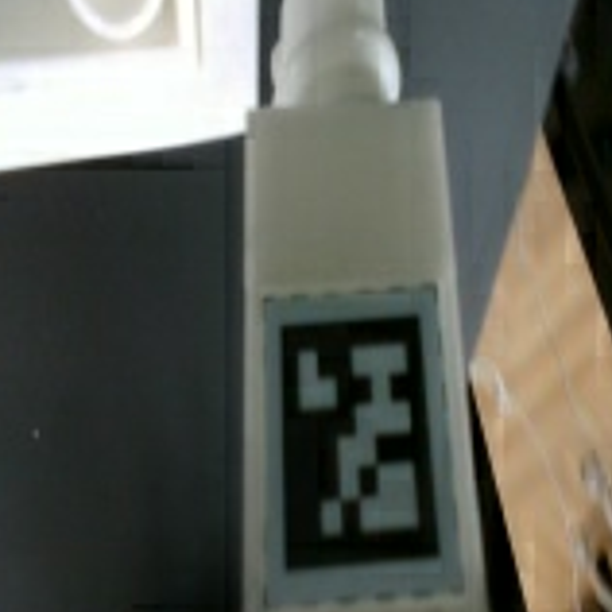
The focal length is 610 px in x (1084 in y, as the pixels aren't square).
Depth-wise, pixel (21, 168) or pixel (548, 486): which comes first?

pixel (21, 168)

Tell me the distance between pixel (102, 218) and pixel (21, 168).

approximately 0.036m

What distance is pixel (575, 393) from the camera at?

approximately 2.118m

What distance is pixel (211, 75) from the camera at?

approximately 0.229m

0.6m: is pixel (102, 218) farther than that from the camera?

no

